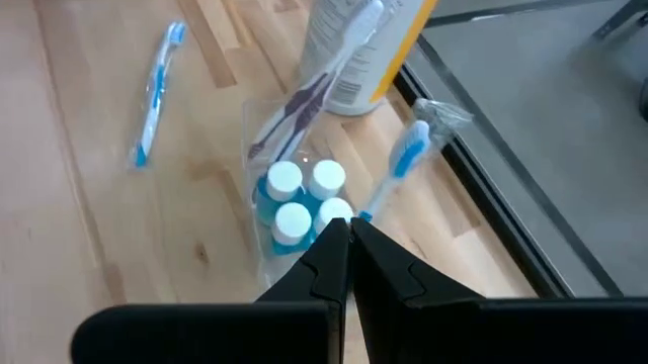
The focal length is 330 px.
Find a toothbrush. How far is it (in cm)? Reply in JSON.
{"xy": [174, 35], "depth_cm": 36.2}
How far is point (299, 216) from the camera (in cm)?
20.6
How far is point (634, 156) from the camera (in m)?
1.80
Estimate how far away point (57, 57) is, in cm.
32.6
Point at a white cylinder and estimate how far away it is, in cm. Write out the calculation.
Pixel: (281, 185)
Edges: (267, 181), (301, 181)
Size in pixels = 301 − 267 = 34 px
Real size ≈ 2.2 cm
Distance from the camera = focal length × real size ÷ size in pixels = 330 × 2.2 ÷ 34 = 21.4 cm
